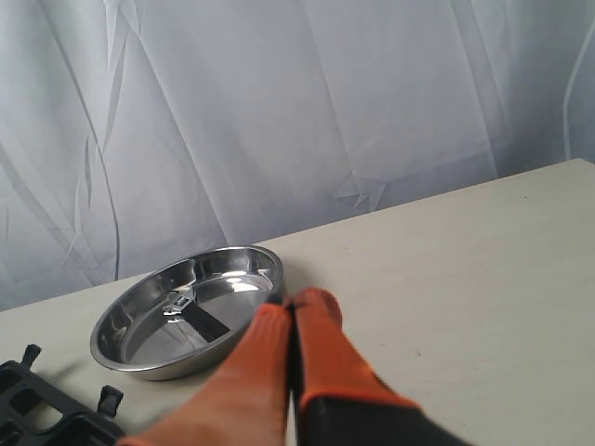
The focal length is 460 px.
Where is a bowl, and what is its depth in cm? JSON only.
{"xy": [184, 316], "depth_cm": 57.4}
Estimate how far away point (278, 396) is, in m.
0.072
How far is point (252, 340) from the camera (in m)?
0.090
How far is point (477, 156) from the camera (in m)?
0.711
